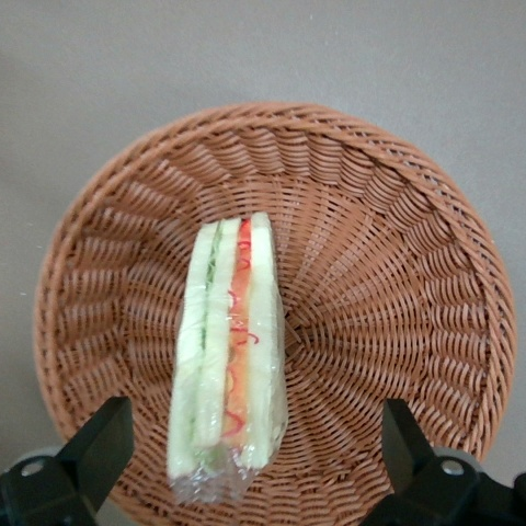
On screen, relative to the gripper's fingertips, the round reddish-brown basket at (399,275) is higher.
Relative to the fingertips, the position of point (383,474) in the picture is lower.
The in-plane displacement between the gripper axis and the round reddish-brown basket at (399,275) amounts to 85 mm right and 27 mm up.
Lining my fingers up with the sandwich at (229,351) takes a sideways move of 19 mm left.
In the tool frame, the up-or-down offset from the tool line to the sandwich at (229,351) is 3 mm up.
